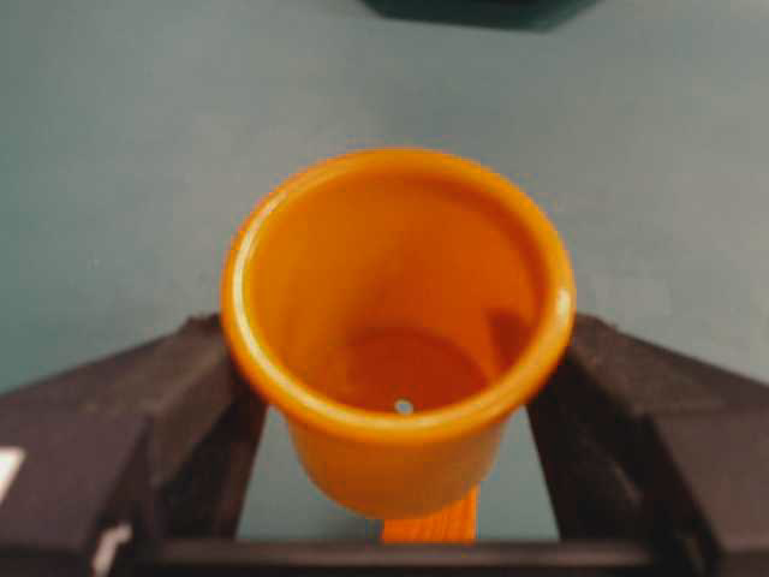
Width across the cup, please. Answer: Approximately 1.9 in
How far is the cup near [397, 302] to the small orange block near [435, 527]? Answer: Approximately 2.9 in
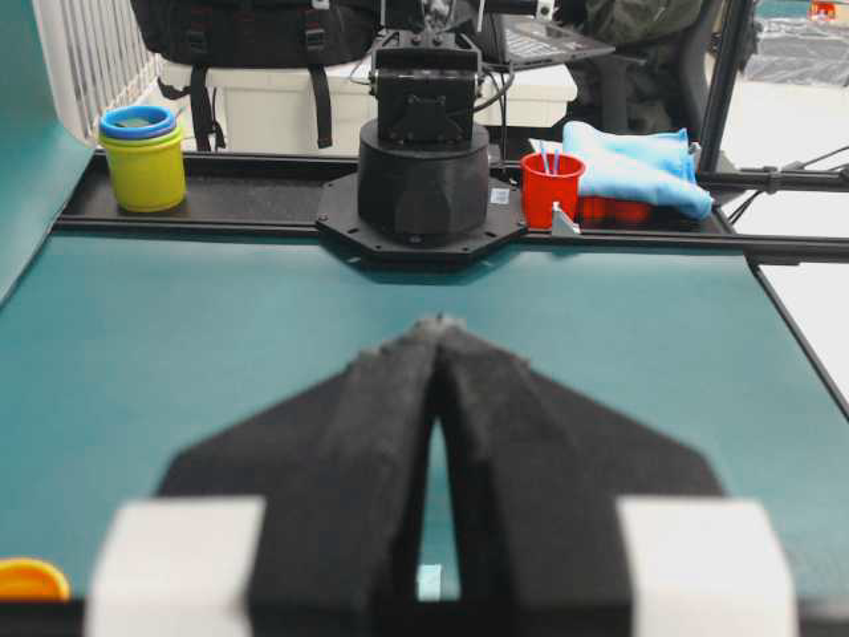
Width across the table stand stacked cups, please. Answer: Approximately 2.9 in
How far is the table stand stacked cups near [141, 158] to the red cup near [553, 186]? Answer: Approximately 16.0 in
